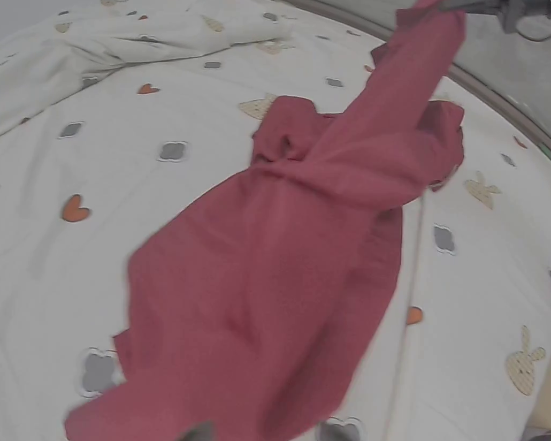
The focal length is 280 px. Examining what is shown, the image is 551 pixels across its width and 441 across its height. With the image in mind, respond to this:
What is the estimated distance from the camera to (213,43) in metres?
0.529

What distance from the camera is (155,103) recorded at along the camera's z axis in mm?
422

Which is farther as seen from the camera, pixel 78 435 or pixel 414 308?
pixel 414 308

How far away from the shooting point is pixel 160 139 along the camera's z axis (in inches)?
14.41

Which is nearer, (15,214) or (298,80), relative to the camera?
(15,214)

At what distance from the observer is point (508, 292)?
289 mm

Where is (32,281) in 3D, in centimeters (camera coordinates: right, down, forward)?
(-25.3, 5.0, 22.5)

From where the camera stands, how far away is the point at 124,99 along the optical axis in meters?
0.429

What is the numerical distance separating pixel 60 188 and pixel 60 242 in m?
0.090

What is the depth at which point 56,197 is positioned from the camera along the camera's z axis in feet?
0.960

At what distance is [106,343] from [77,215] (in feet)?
0.526

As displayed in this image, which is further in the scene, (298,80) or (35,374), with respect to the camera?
(298,80)

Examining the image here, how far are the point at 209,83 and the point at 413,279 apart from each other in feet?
1.445

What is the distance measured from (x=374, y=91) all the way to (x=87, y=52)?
1.663 ft

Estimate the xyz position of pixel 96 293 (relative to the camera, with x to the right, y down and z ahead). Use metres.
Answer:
(-0.172, 0.062, 0.228)

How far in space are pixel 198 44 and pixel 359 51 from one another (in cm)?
39.4

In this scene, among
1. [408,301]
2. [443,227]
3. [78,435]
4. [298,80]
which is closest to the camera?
[78,435]

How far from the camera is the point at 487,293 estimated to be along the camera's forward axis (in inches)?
11.15

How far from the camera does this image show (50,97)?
0.413 metres

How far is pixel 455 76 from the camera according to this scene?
67.9 centimetres

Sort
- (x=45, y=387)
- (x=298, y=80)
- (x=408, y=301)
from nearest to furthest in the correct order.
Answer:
1. (x=45, y=387)
2. (x=408, y=301)
3. (x=298, y=80)

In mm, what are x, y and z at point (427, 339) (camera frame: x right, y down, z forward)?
(154, 111, 239)

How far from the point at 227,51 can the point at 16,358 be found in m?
0.637
